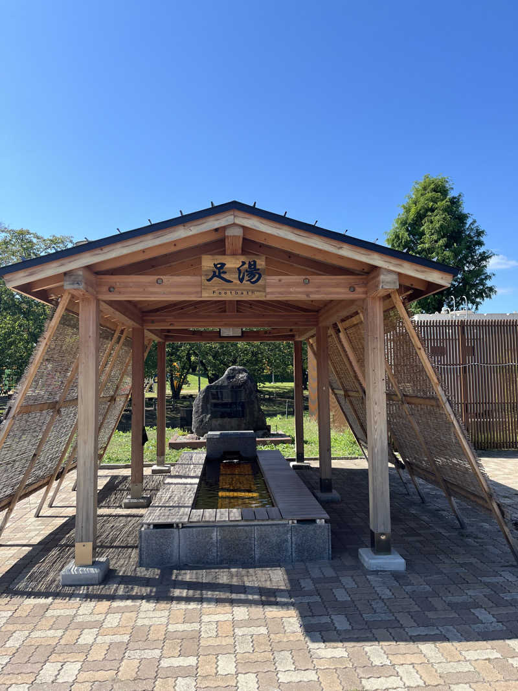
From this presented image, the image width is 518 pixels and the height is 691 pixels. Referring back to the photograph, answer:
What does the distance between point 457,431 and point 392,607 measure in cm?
198

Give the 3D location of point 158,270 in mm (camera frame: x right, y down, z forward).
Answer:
(-1366, -1026, 6148)

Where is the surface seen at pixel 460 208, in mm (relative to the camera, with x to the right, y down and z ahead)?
(11674, -7933, 26141)

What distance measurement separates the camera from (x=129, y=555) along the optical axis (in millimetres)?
5422

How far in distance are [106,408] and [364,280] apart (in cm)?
505

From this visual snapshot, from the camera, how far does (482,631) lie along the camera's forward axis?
3.71 meters

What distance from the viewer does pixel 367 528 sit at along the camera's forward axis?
20.9 feet

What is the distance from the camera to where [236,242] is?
5137 millimetres

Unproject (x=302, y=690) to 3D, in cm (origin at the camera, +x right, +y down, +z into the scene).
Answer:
(29, 230, 301)

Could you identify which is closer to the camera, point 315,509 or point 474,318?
point 315,509

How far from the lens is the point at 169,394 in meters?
34.8

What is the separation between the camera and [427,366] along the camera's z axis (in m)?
5.13

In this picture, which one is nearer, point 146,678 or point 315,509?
point 146,678

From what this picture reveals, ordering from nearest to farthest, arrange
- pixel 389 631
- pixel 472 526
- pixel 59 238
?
pixel 389 631
pixel 472 526
pixel 59 238

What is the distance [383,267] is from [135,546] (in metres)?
4.57

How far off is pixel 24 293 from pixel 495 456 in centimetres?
1216

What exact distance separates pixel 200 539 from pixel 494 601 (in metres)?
3.03

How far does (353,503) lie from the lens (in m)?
7.67

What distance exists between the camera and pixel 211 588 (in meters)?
4.56

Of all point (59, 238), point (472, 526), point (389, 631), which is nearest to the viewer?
point (389, 631)

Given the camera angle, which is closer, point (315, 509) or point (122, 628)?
point (122, 628)

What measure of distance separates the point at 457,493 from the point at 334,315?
3.00 m

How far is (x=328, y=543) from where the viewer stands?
5.24 metres
